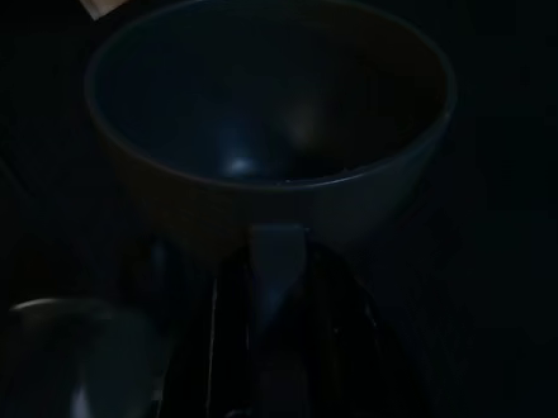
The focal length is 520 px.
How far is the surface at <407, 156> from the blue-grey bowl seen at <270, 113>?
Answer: approximately 8.0 cm
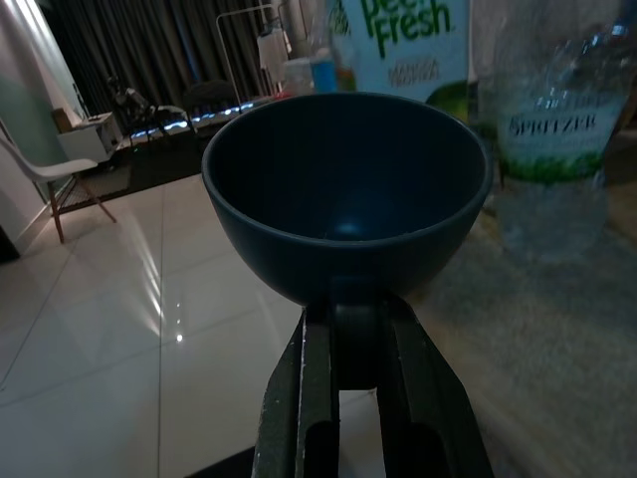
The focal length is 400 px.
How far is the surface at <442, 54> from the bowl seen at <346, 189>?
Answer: approximately 12.3 cm
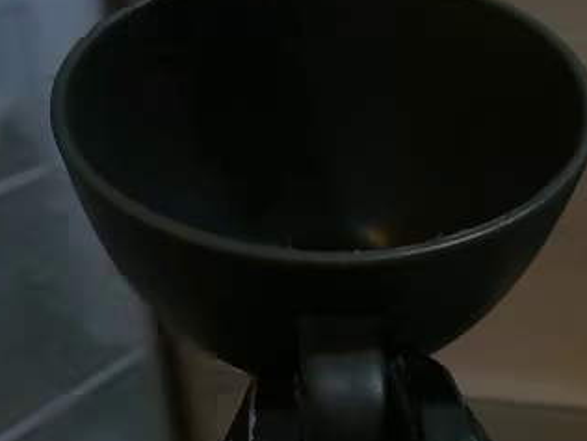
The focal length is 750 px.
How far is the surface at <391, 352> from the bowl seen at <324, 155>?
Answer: approximately 8.4 cm
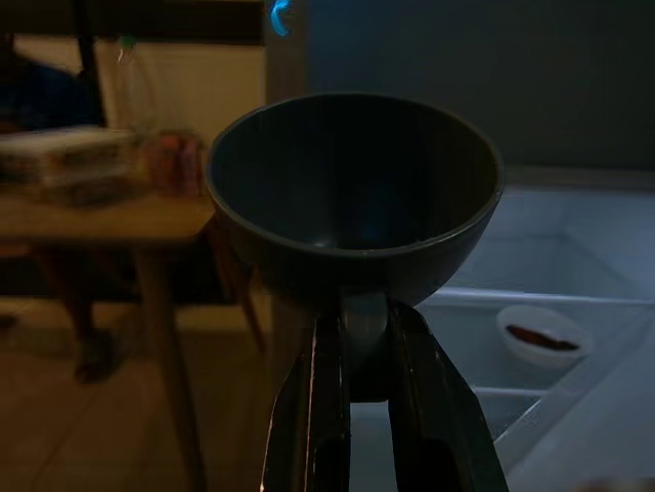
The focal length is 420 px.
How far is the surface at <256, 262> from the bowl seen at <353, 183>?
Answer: approximately 7.5 cm
